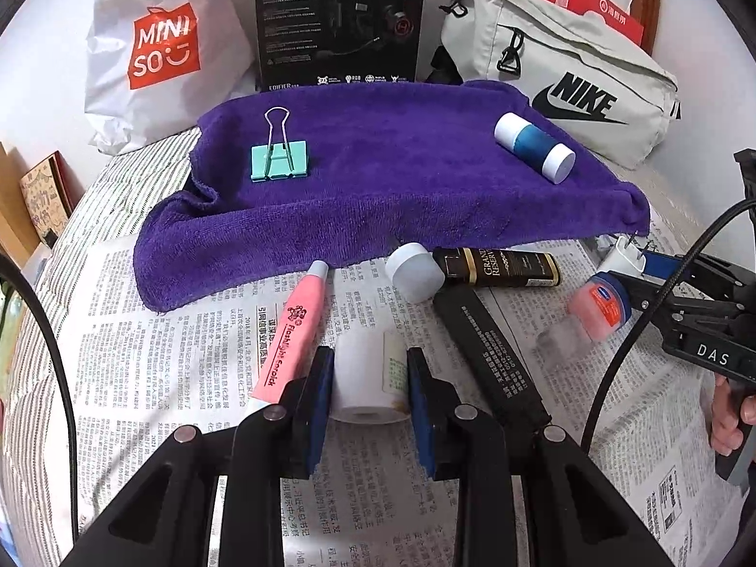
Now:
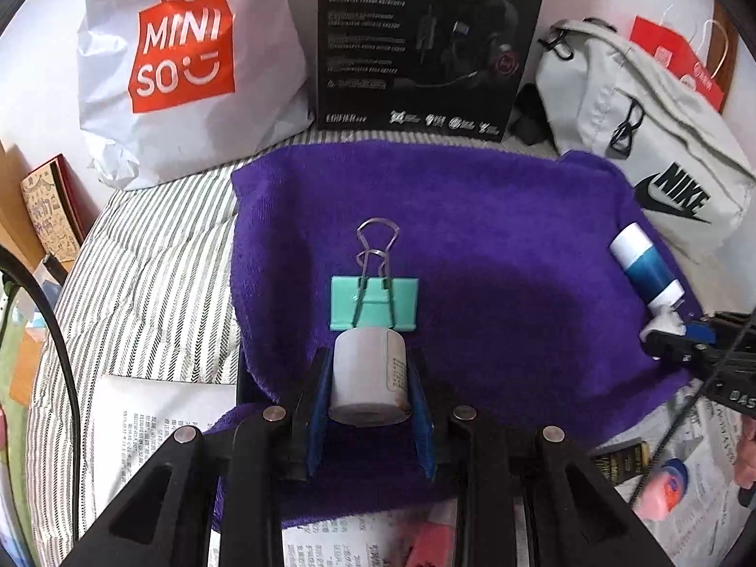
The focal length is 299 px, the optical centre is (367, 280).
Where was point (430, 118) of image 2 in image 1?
[348, 78]
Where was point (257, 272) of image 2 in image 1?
[207, 148]
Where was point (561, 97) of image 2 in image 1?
[461, 45]
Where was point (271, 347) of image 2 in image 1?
[209, 176]
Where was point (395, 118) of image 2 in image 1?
[320, 81]
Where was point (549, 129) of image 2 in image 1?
[459, 75]
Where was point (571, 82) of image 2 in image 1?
[467, 31]
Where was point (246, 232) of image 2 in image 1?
[204, 137]
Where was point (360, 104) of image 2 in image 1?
[292, 74]
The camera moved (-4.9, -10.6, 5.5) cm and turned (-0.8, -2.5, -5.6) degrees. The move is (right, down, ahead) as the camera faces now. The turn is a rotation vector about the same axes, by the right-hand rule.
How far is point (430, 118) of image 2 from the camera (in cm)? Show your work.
In image 1: (348, 78)
Lens distortion: too large to triangulate
Depth ≈ 27.4 cm
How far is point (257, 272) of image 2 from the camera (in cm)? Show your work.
In image 1: (207, 148)
Lens distortion: too large to triangulate
Depth ≈ 12.9 cm
